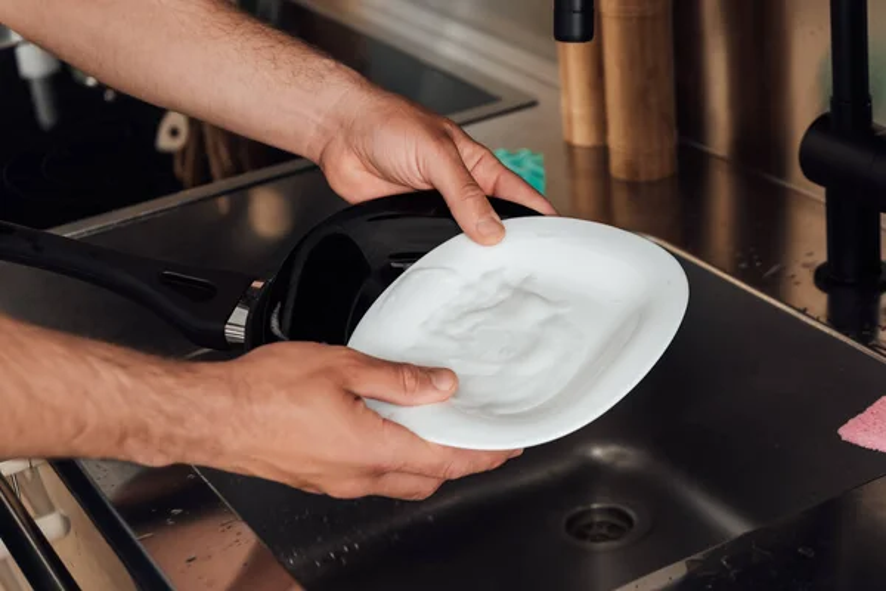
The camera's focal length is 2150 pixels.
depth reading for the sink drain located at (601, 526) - 4.6 feet
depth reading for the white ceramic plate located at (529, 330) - 4.3 feet
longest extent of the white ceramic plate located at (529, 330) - 0.7 feet
